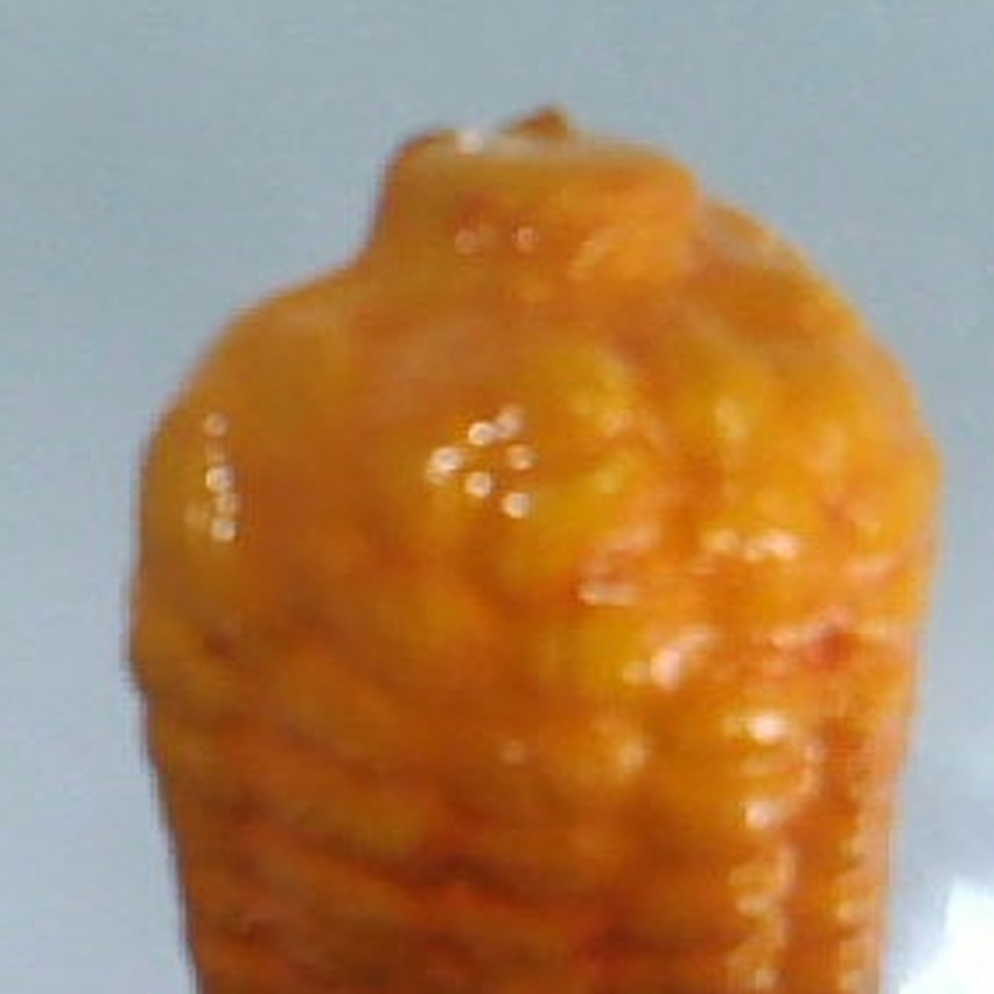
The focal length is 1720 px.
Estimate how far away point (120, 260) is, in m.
0.19
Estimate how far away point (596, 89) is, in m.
0.18
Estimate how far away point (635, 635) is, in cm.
8.1
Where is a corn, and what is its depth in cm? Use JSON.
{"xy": [544, 509], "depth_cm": 8.0}
